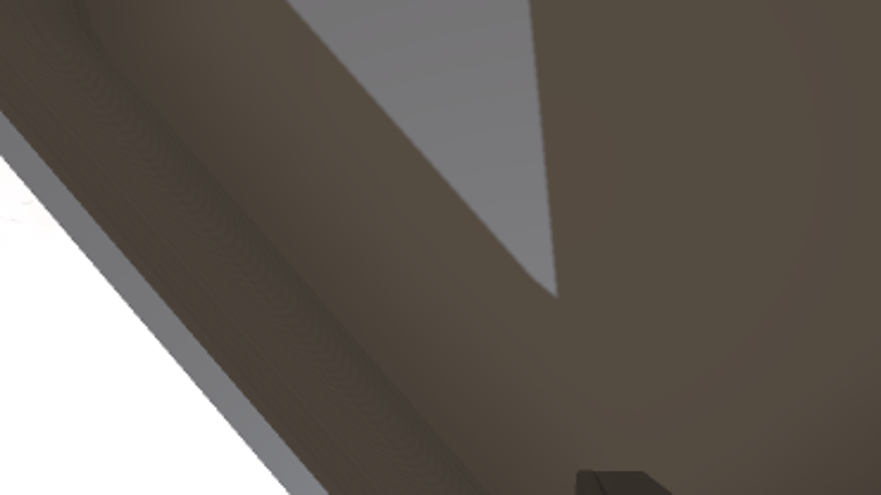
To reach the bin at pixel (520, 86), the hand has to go right.
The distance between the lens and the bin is 0.22 meters.
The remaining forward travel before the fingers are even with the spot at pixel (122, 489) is 0.12 meters.
